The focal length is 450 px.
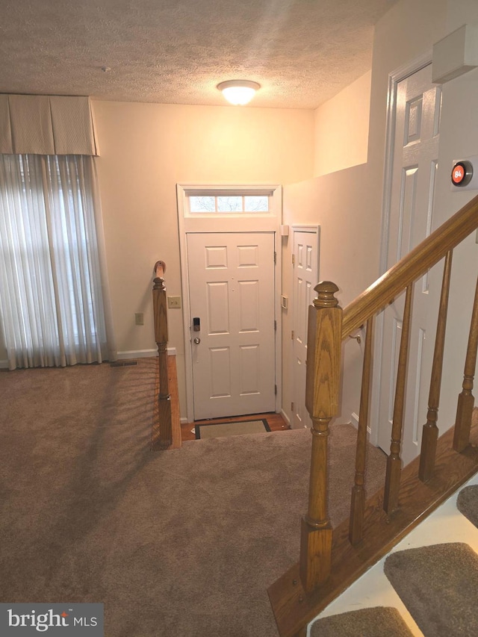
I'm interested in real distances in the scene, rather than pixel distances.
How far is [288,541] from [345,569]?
1.73ft

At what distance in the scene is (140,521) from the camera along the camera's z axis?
6.82ft

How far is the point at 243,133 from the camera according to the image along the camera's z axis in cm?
431

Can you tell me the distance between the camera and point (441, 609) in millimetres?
1273

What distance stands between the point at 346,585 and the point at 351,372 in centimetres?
187

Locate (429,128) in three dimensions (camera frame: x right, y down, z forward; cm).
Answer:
(93, -93, 218)

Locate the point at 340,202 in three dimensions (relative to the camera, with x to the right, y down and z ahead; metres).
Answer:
(0.74, -0.84, 3.24)

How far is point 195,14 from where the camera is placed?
7.75 ft

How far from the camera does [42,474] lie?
2.45 metres

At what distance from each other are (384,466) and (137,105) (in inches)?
141

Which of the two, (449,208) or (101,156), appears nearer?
(449,208)

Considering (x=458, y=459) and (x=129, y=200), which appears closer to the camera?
(x=458, y=459)

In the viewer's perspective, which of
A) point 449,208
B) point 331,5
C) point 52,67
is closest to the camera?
point 449,208

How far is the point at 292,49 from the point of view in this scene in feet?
9.25

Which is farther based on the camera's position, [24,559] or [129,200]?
[129,200]

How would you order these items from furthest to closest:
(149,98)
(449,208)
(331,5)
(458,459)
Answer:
(149,98)
(331,5)
(449,208)
(458,459)

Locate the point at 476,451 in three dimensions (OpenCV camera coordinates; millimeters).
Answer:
(862, 482, 1621)

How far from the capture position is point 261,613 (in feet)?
5.26

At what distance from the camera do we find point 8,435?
2854 mm

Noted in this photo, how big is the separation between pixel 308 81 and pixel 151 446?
2.94 meters

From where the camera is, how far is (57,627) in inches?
63.4

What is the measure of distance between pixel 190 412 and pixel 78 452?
6.87ft

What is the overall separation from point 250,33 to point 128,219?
2.10 metres
